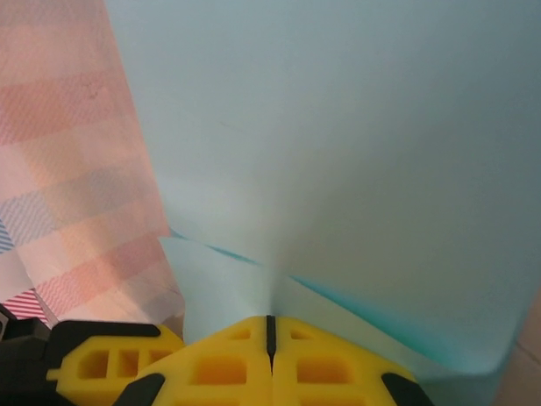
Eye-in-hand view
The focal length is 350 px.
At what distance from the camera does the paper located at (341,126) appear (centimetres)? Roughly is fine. around 6 cm
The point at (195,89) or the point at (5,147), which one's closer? the point at (195,89)
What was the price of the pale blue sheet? The photo cannot show that.
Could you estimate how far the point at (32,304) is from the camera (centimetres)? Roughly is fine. around 64 cm
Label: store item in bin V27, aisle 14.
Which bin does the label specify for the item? The label specifies bin V27.
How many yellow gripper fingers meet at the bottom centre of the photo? Two.
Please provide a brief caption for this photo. Gripper at a pale blue sheet
